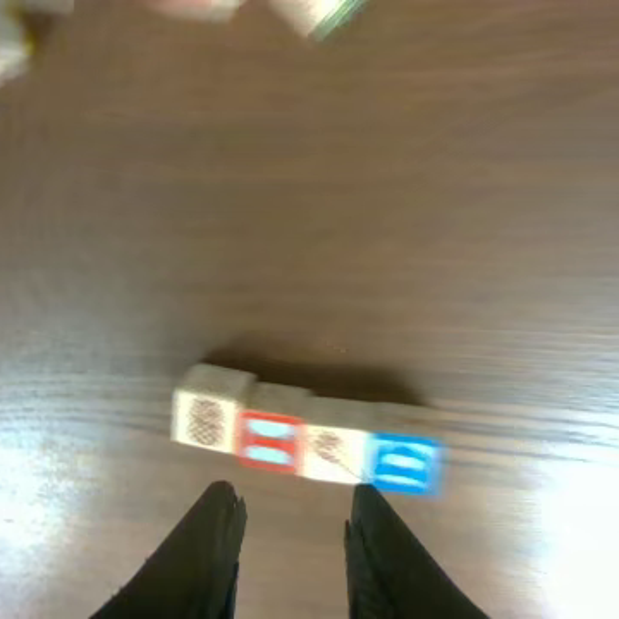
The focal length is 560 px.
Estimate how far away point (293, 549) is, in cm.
30.4
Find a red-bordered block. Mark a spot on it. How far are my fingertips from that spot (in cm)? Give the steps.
Where the fingertips would meet: at (287, 512), depth ≈ 9.5 cm
Red-bordered block: at (269, 437), depth ≈ 24.8 cm
Forward = object depth - fingertip depth = 24.8 - 9.5 = 15.3 cm
Right of the fingertips ≈ -0.9 cm
Down from the fingertips ≈ 2.3 cm
Total distance = sqrt(forward^2 + right^2 + down^2) = sqrt(15.3^2 + (-0.9)^2 + 2.3^2) = 15.5 cm
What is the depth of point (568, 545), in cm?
27.5
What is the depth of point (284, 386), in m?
0.273
